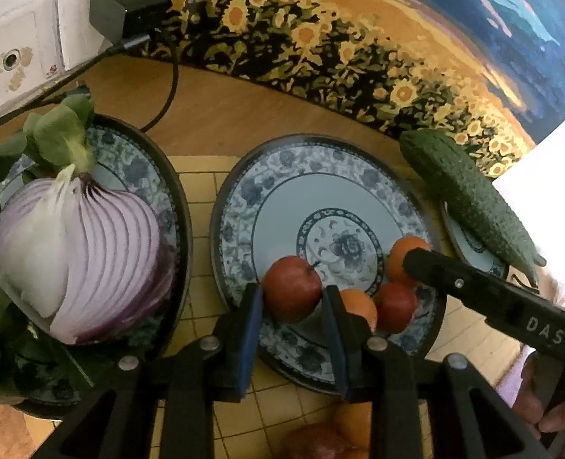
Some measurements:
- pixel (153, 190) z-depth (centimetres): 14
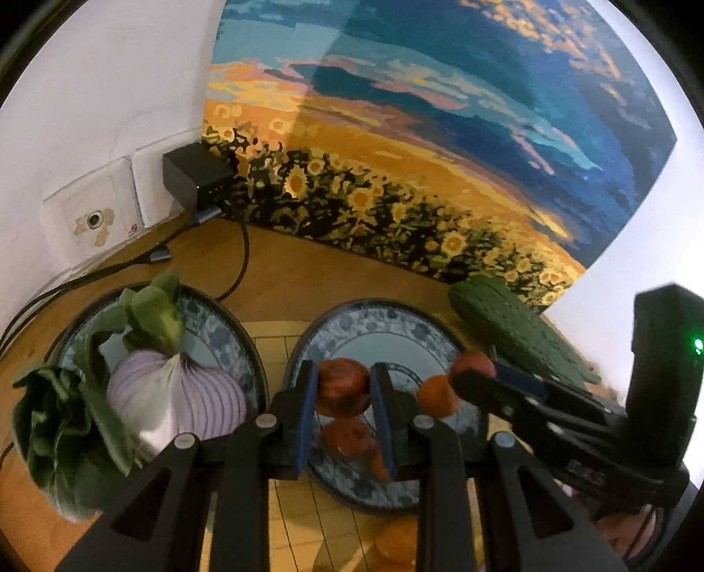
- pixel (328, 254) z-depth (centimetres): 28
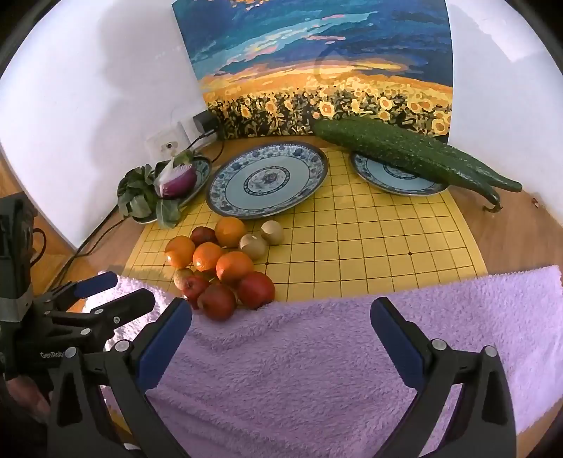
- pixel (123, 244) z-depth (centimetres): 32
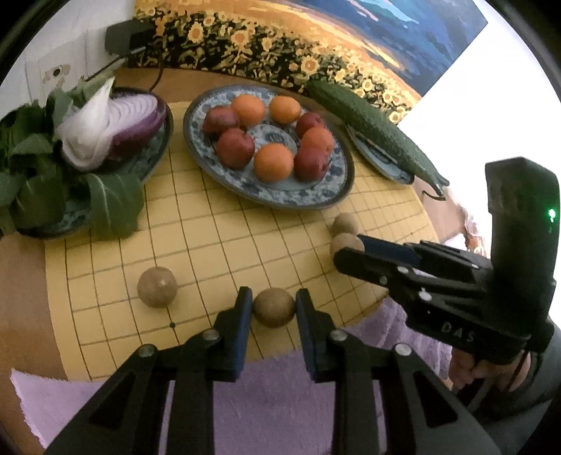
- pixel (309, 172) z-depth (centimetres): 18
